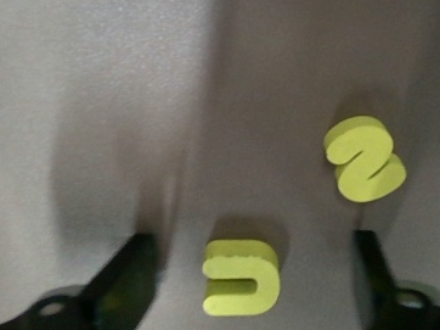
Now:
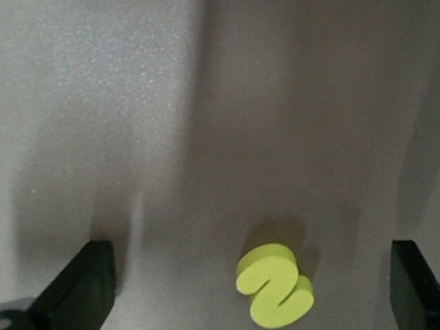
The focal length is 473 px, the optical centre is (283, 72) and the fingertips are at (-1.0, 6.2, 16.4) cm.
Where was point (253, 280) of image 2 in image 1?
[346, 150]
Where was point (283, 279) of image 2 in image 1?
[377, 151]
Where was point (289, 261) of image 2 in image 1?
[384, 131]
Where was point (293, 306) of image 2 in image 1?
[384, 180]
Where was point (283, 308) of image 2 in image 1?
[374, 182]
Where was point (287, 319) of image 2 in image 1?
[377, 193]
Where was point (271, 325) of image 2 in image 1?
[360, 199]
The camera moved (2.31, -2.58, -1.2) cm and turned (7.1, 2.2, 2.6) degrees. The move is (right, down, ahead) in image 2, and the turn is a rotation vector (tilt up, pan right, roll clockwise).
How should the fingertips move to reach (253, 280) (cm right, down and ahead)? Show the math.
Same point in image 1: (346, 150)
Lens distortion: small
Corrected for the turn = (346, 150) rotated by (-7.1, -2.2, -2.6) degrees = (334, 209)
Parallax in x = 334 − 253 = 81 px
Pixels from centre = 334 − 283 = 51 px
Depth = (focal length × move right − pixels from centre × move ahead) ÷ parallax = (473 × 2.31 − 51 × (-1.2)) ÷ 81 = (1092.63 − (-61.2)) ÷ 81 = 1153.83 ÷ 81 = 14.2 cm
Right of the camera = (x − centre x) × depth ÷ focal length = (253 − 283) × 14.2 ÷ 473 = -0.9 cm
Down from the camera = (y − centre y) × depth ÷ focal length = (280 − 72) × 14.2 ÷ 473 = 6.2 cm
From the fingertips = (right, down, depth) − fingertips = (-0.9, 6.2, 14.2) − (-1.0, 6.2, 16.4) = (0.1, 0.0, -2.2) cm
Between the fingers? yes
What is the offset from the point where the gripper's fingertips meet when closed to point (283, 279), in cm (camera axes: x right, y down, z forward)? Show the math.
Same point in image 1: (377, 151)
Lens distortion: small
Corrected for the turn = (377, 151) rotated by (-7.1, -2.2, -2.6) degrees = (366, 208)
Parallax in x = 366 − 283 = 83 px
Pixels from centre = 366 − 283 = 83 px
Depth = (focal length × move right − pixels from centre × move ahead) ÷ parallax = (473 × 2.31 − 83 × (-1.2)) ÷ 83 = (1092.63 − (-99.6)) ÷ 83 = 1192.23 ÷ 83 = 14.4 cm
Right of the camera = (x − centre x) × depth ÷ focal length = (283 − 283) × 14.4 ÷ 473 = 0.0 cm
Down from the camera = (y − centre y) × depth ÷ focal length = (279 − 72) × 14.4 ÷ 473 = 6.3 cm
From the fingertips = (right, down, depth) − fingertips = (0.0, 6.3, 14.4) − (-1.0, 6.2, 16.4) = (1.0, 0.1, -2.0) cm
Between the fingers? yes
